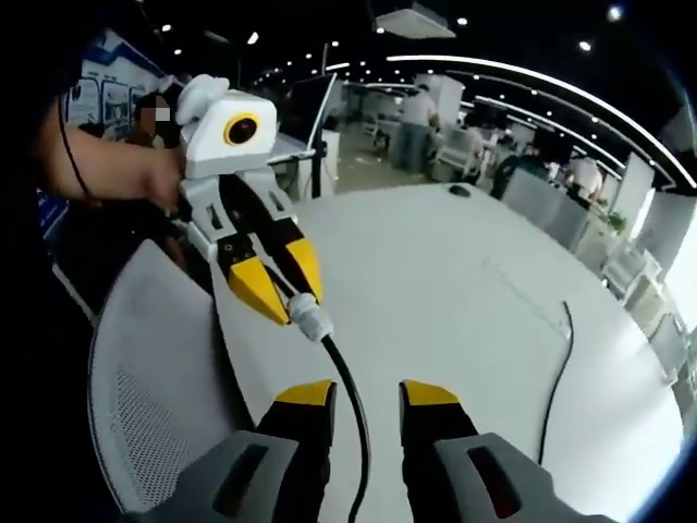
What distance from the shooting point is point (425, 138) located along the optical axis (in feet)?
10.019

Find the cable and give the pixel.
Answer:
(356, 404)

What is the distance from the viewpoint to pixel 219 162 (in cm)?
13.5

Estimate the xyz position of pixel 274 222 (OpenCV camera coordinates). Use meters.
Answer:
(-0.061, -0.036, 0.159)

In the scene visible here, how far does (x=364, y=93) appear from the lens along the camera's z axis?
4.317m

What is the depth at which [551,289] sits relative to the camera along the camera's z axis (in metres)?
0.484

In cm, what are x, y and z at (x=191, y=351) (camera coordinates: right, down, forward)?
(-22.7, 10.8, 23.8)

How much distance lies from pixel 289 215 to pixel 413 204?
0.628 m

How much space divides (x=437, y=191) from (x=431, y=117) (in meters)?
2.966

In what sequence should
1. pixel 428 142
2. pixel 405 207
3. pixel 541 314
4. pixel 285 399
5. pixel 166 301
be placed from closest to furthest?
1. pixel 285 399
2. pixel 166 301
3. pixel 541 314
4. pixel 405 207
5. pixel 428 142

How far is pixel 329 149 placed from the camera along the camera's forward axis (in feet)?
6.046

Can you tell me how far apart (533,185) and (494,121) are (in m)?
2.855

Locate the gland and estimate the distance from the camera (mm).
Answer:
(309, 316), 131 mm

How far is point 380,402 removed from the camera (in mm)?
258

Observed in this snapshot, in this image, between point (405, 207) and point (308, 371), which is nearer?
point (308, 371)

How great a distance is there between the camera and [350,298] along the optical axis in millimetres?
389

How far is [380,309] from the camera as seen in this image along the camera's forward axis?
1.238 feet

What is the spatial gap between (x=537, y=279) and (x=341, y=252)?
1.787ft

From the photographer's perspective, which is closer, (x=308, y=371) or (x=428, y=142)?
(x=308, y=371)
